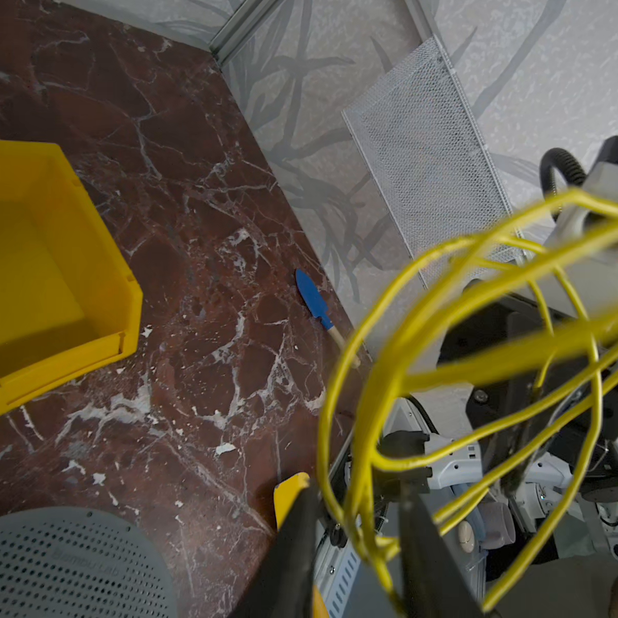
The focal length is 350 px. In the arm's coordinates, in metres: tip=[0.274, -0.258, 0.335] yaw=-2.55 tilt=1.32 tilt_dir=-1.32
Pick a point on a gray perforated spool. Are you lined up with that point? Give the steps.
Gray perforated spool: at (59, 561)
Spot straight below the gripper: (17, 571)
Error right in the image ≈ 0.020 m
Error up in the image ≈ 0.007 m
Image right, in the arm's axes = (cos(yaw), sin(yaw)) = (cos(-2.55), sin(-2.55)) = (-0.830, -0.558)
Image up, in the arm's axes = (-sin(yaw), cos(yaw)) = (0.558, -0.830)
Move = error right × image right + error up × image up = 0.020 × (-0.830, -0.558) + 0.007 × (0.558, -0.830) = (-0.013, -0.017) m
New position = tip + move = (0.274, -0.258) + (-0.013, -0.017) = (0.261, -0.275) m
Length of the move = √((-0.013)² + (-0.017)²) = 0.021 m
Lined up (within 0.02 m)? 0.021 ≥ 0.02, so no
